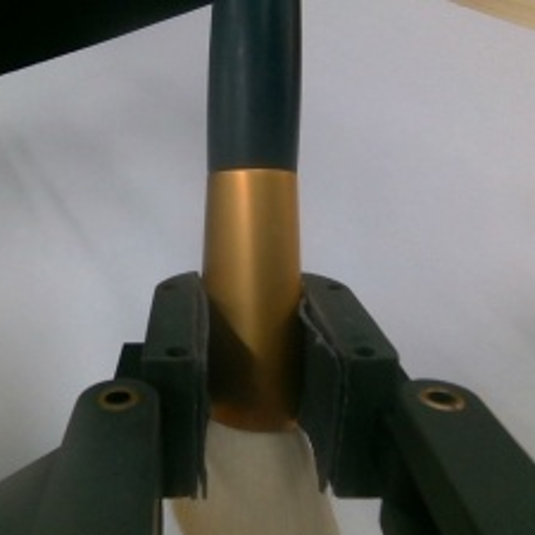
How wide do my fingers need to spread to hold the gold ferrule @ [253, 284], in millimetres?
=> Roughly 14 millimetres
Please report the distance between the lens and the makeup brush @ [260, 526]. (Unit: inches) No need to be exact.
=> Roughly 3 inches
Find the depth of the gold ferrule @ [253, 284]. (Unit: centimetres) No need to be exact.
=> Roughly 8 centimetres
